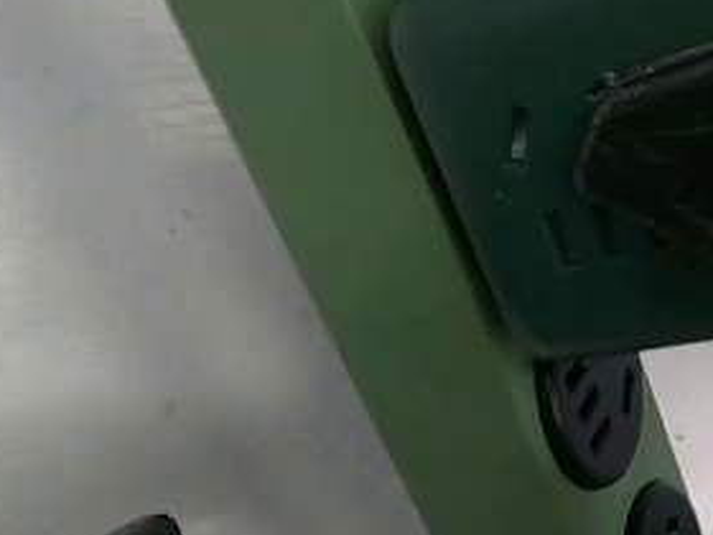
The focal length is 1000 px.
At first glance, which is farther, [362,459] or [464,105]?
[362,459]

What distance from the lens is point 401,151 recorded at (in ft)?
0.433

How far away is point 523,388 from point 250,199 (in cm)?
9.8

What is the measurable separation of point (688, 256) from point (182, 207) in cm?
12.7

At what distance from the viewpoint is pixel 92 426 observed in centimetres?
20.1

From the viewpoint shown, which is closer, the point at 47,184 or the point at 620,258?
the point at 620,258

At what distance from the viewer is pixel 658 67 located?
4.07 inches

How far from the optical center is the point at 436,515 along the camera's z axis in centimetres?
15.4

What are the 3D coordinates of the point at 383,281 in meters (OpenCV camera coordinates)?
(0.004, 0.002, 0.141)

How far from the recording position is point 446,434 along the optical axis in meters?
0.147

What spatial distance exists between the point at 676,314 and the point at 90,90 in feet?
0.443

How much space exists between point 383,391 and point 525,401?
0.021 m

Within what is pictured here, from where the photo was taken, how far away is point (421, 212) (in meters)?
0.134

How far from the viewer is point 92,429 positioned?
20.1 cm

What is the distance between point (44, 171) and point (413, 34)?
10.6 centimetres

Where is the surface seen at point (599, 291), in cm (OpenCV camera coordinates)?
(3.1, 0.3, 12.2)

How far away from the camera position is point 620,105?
0.104 m

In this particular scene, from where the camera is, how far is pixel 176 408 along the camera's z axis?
0.209 m

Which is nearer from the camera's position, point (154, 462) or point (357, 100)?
point (357, 100)

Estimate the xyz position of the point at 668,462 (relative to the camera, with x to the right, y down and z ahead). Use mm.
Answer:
(59, 37, 179)

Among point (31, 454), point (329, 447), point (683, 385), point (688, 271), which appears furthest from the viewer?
point (683, 385)

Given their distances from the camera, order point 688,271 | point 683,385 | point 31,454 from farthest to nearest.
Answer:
point 683,385
point 31,454
point 688,271
